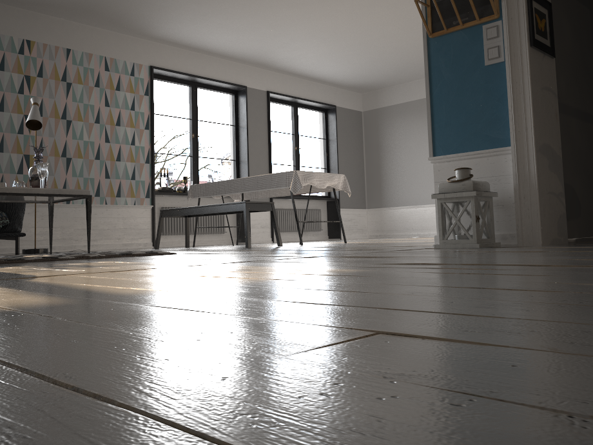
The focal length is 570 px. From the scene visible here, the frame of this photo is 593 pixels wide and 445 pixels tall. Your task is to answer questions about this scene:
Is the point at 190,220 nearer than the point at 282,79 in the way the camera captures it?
Yes

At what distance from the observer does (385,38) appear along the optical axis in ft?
27.5

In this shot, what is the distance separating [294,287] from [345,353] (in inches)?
26.2

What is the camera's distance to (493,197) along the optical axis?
3504mm

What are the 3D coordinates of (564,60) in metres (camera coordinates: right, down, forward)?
(2.40, -1.45, 5.01)

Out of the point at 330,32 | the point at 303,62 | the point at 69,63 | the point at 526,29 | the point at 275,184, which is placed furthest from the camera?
the point at 303,62

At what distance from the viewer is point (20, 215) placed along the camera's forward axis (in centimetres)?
526

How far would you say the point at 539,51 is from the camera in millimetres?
3427

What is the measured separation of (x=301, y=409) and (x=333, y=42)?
8647 mm

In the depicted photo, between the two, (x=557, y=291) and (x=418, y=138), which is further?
(x=418, y=138)

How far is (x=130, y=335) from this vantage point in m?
0.64

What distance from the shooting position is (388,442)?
0.30 meters

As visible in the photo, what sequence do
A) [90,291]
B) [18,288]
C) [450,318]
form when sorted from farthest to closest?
[18,288], [90,291], [450,318]

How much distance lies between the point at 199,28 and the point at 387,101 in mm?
4780

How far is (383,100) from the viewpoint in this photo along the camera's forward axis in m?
11.3

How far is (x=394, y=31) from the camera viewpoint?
26.6ft

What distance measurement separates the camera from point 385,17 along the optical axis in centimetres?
753

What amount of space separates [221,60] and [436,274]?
8.31m

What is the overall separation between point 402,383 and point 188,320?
1.34 ft

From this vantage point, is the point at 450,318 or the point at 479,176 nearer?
the point at 450,318

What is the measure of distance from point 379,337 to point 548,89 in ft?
11.1

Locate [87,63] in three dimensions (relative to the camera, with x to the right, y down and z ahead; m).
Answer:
(-2.78, -2.11, 7.48)

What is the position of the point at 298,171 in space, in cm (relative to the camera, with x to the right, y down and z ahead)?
(2, -53, 595)
